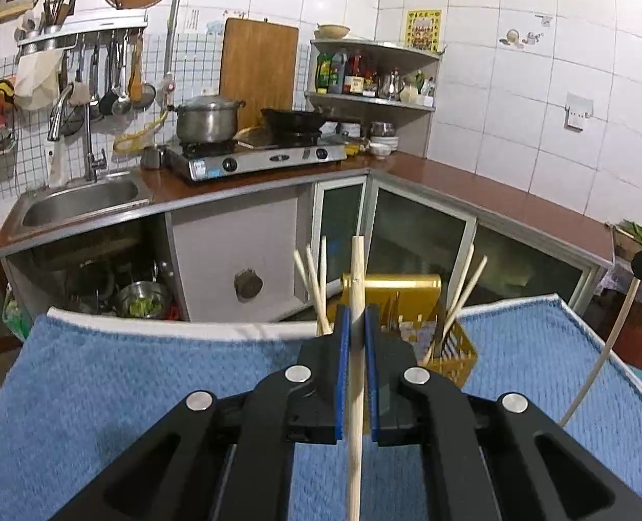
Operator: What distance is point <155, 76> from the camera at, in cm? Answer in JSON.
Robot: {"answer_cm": 104.9}
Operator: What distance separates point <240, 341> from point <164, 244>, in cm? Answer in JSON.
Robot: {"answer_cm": 65.9}
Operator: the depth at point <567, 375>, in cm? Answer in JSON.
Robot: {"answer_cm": 37.0}
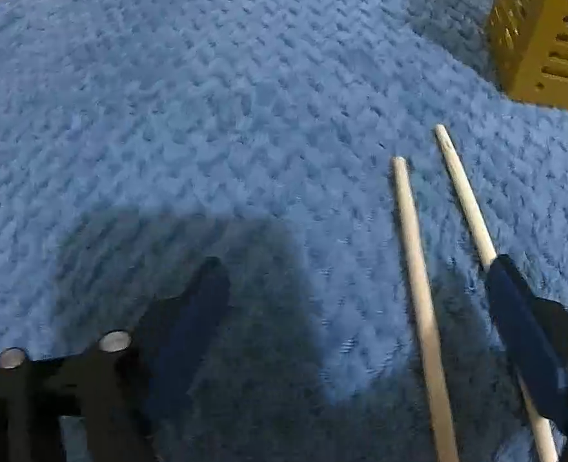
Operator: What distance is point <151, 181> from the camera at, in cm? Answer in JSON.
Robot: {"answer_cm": 16.2}
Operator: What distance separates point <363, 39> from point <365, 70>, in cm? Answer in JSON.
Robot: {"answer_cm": 2.9}
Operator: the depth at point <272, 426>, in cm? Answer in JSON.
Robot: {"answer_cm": 11.3}
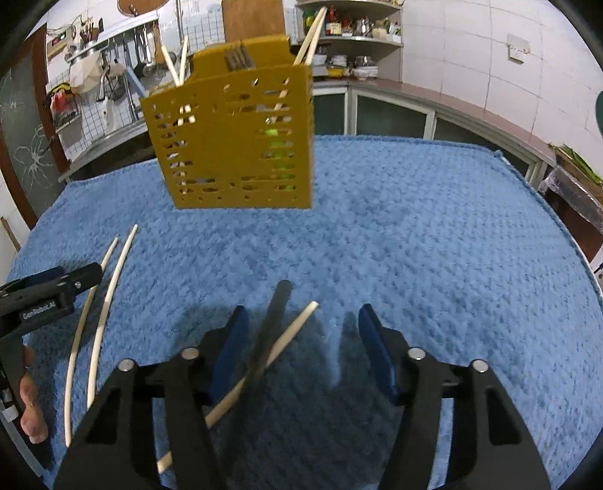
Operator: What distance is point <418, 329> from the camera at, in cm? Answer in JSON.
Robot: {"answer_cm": 12.4}
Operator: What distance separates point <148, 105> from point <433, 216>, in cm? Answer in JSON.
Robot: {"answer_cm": 28.2}
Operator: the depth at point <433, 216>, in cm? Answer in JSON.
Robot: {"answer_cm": 19.6}
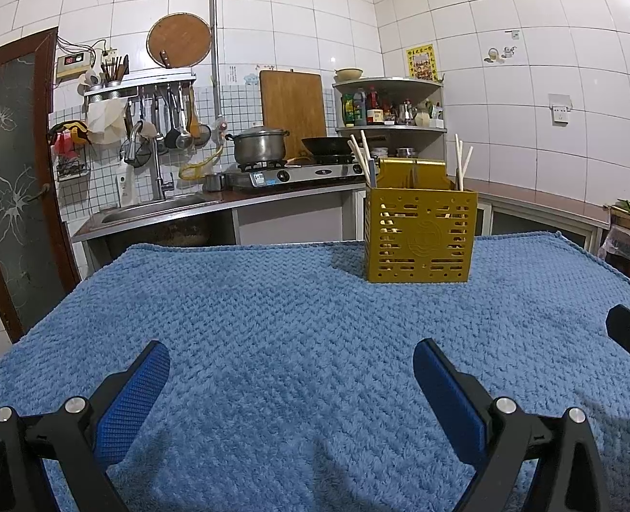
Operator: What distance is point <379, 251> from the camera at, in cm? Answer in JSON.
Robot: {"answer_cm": 38.7}
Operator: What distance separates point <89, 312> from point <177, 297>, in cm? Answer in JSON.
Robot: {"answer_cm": 12.9}
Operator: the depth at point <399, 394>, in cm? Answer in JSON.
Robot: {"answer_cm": 20.9}
